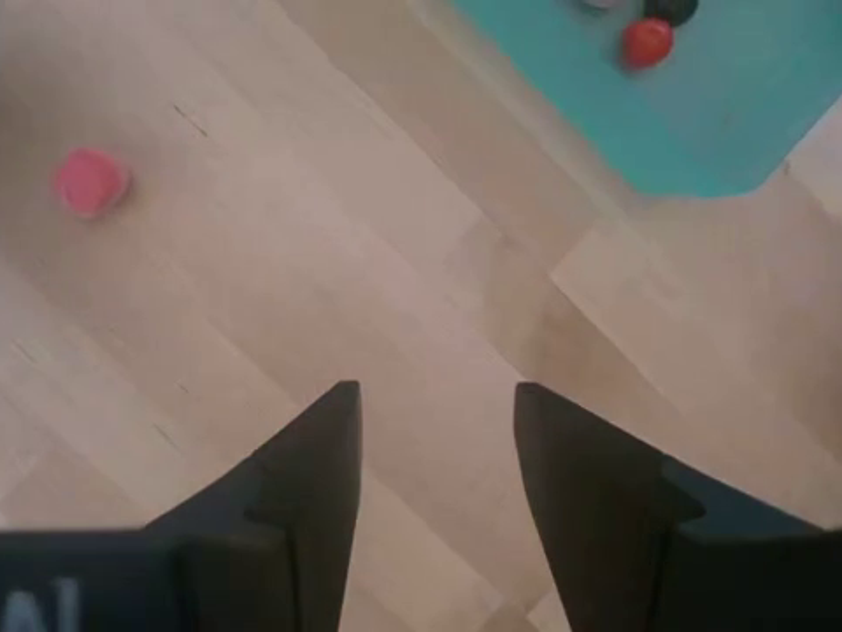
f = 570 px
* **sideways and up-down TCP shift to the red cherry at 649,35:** right 0.118 meters, up 0.090 meters
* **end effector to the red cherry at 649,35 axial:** 0.228 meters
